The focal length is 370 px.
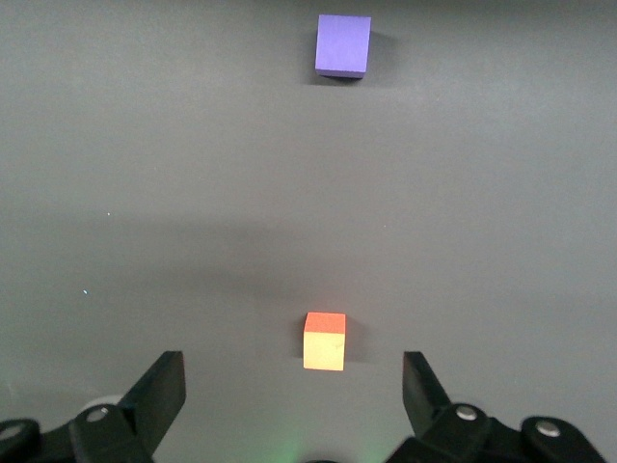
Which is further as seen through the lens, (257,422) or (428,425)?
(257,422)

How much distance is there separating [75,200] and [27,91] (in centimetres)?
16.8

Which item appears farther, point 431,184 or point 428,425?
point 431,184

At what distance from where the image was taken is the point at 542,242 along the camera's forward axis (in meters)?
0.530

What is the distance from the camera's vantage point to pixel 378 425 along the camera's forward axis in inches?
25.26

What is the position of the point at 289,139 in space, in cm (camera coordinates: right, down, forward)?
(-3.0, -13.2, 52.6)

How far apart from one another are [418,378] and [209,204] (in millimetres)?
486

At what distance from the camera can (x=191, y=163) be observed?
54.9cm

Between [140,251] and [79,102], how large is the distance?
0.236m

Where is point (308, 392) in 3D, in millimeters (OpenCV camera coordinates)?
(-4, 272, 636)

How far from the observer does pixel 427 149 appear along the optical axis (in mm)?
511

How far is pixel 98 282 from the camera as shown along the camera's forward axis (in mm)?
619

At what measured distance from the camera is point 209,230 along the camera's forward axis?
574 millimetres

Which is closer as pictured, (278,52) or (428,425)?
(428,425)

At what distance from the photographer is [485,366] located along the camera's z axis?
23.29 inches

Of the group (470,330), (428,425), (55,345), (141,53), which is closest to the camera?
(428,425)

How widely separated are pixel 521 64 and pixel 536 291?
12.61 inches

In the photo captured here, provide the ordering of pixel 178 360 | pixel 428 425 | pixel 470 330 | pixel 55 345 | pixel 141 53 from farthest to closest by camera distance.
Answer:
pixel 55 345 > pixel 470 330 > pixel 141 53 > pixel 178 360 > pixel 428 425

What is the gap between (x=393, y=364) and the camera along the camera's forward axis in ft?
1.989

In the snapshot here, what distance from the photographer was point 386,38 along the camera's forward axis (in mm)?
479

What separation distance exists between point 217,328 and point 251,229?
18.5 centimetres

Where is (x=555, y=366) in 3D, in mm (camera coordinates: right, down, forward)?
(384, 209, 580)

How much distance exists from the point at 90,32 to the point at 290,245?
41.0cm
